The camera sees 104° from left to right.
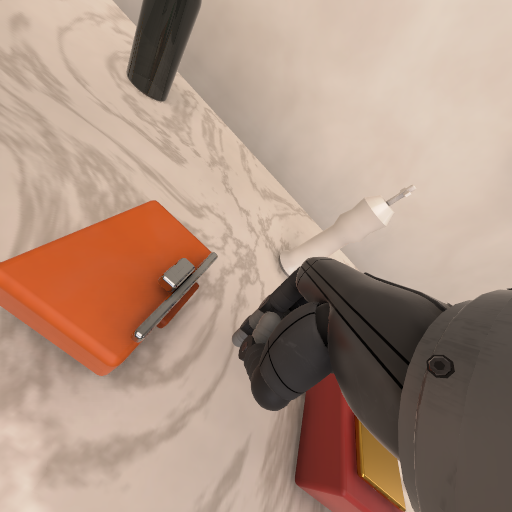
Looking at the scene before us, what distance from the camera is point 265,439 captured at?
227mm

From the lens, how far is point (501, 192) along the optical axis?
674mm

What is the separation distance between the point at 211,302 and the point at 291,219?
0.395 meters

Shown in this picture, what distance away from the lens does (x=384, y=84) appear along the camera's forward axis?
633 millimetres

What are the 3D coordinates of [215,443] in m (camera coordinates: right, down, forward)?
(-0.040, 0.183, 0.196)

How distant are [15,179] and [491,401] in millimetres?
337

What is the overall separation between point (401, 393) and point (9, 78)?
471 mm

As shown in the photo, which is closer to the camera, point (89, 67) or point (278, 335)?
point (278, 335)

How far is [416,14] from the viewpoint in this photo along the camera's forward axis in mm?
544

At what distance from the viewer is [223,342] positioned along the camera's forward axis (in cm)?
25.5

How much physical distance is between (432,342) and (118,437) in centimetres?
22.4

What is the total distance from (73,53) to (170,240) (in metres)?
0.444

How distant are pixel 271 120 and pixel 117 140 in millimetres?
651

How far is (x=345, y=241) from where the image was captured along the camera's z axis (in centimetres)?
35.4

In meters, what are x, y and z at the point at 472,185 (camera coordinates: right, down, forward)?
(0.746, -0.243, 0.689)

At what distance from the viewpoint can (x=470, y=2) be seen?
1.666 feet

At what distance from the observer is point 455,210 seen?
2.433ft

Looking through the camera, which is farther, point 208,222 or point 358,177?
point 358,177

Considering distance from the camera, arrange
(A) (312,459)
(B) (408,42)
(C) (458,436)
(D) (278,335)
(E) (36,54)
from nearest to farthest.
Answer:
(C) (458,436), (D) (278,335), (A) (312,459), (E) (36,54), (B) (408,42)

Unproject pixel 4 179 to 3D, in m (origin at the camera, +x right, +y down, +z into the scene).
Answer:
(-0.245, -0.074, 0.195)

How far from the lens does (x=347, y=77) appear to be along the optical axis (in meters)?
0.652

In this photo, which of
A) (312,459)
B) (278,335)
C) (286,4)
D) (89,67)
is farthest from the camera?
(286,4)

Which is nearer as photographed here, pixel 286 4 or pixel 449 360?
pixel 449 360
